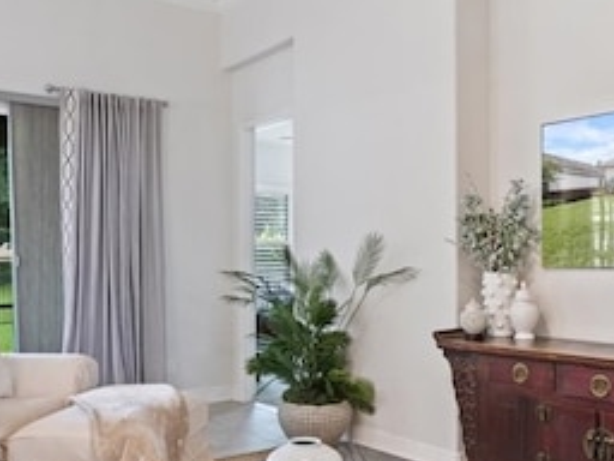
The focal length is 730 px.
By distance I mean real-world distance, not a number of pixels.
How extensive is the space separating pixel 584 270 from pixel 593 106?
81cm

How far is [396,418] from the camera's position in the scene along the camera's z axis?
431 centimetres

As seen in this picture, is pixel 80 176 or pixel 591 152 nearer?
pixel 591 152

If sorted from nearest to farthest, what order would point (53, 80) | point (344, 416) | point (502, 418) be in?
point (502, 418)
point (344, 416)
point (53, 80)

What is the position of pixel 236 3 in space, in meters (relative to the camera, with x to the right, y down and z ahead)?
(-0.53, -1.74, 5.82)

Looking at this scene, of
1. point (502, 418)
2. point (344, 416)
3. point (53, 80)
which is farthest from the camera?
point (53, 80)

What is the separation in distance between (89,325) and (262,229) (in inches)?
64.6

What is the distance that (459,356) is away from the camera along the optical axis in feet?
11.6

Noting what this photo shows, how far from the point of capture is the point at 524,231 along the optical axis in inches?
149

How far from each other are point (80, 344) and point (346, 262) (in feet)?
6.44

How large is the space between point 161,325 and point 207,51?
7.20 feet

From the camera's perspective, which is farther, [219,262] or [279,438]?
[219,262]

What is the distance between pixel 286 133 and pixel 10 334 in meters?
2.57

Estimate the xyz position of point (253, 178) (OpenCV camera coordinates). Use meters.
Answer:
(-0.42, -0.40, 5.94)

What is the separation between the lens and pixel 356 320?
4.62 m

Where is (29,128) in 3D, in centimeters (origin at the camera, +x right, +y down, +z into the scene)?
(-190, -69, 522)

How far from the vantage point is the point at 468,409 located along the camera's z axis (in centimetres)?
349

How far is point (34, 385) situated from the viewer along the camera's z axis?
3.61 m

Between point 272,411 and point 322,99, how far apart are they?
2304 millimetres

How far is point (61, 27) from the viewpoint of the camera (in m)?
5.26

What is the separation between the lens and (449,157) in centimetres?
399

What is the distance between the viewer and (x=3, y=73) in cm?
503

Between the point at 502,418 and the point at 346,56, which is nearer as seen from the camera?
the point at 502,418
